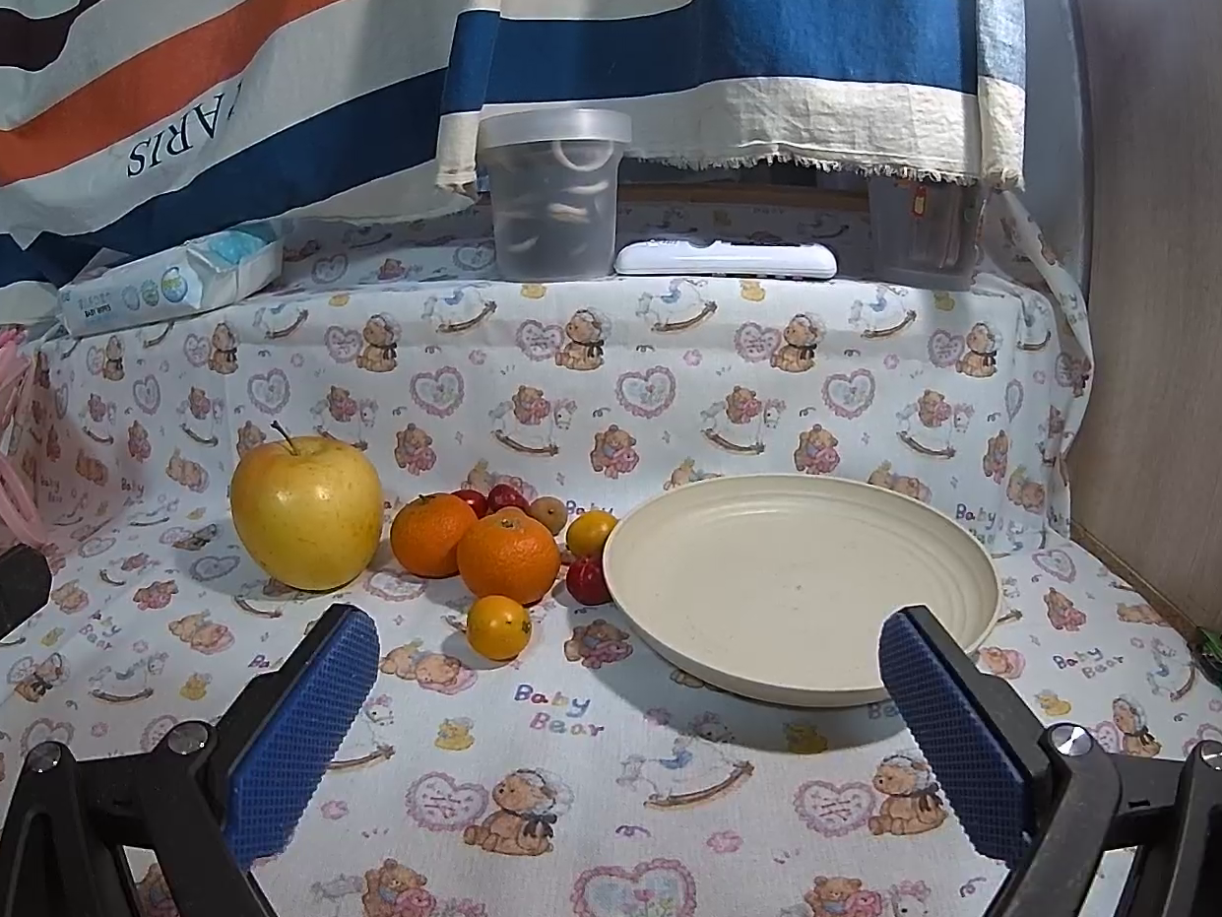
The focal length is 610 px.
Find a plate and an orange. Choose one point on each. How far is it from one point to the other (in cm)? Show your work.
Plate: at (764, 585), depth ≈ 29.1 cm
Orange: at (507, 554), depth ≈ 27.7 cm
Gap across the image ≈ 12.6 cm
Depth gap = 29.1 - 27.7 = 1.4 cm
Total distance = √(gap across the image² + depth gap²) = √(12.6² + 1.4²) = 12.7 cm
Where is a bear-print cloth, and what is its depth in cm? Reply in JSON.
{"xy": [578, 847], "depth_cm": 15.8}
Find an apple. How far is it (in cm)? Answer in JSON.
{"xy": [304, 496], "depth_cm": 27.3}
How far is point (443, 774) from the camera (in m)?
0.18
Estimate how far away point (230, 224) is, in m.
0.38
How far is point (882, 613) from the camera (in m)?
0.27
